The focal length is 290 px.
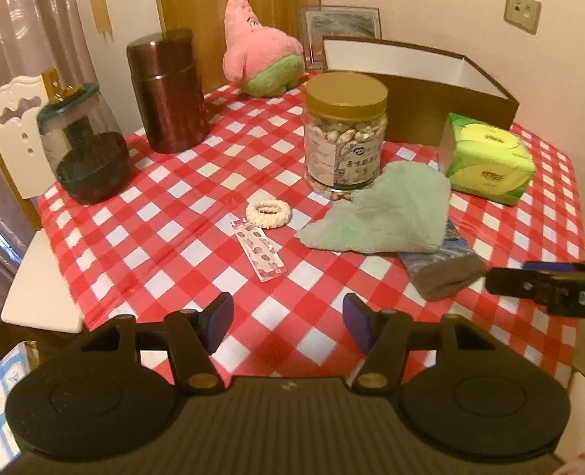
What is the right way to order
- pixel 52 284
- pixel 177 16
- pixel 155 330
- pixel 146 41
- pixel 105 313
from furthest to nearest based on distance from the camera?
pixel 52 284 → pixel 177 16 → pixel 146 41 → pixel 105 313 → pixel 155 330

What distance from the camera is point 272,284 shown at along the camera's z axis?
0.290 m

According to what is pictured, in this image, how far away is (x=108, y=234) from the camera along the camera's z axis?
0.329 m

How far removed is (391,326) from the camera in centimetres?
8.8

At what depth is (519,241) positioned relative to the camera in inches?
12.29

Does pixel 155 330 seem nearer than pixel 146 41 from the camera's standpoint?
Yes

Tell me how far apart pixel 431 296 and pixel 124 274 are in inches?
13.22

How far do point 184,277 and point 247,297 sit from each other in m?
0.074

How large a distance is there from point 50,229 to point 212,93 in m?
0.443

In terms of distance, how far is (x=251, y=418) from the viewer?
0.050 m

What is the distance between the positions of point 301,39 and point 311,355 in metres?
0.671

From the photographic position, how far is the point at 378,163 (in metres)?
0.343

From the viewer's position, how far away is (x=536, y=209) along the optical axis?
0.345 m

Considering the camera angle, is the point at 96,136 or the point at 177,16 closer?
the point at 96,136

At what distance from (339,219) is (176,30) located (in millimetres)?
396

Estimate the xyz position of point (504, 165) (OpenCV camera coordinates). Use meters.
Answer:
(0.285, -0.093, 0.302)

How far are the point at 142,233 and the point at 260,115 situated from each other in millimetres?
301

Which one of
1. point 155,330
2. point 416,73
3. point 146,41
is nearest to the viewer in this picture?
point 155,330

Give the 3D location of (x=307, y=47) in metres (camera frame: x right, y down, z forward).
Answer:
(0.037, -0.460, 0.592)

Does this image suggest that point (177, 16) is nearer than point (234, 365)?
No

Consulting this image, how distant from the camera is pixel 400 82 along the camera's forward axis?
355 mm

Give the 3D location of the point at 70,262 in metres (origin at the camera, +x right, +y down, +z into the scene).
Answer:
(-0.292, 0.035, 0.299)

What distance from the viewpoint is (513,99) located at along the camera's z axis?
1.156ft
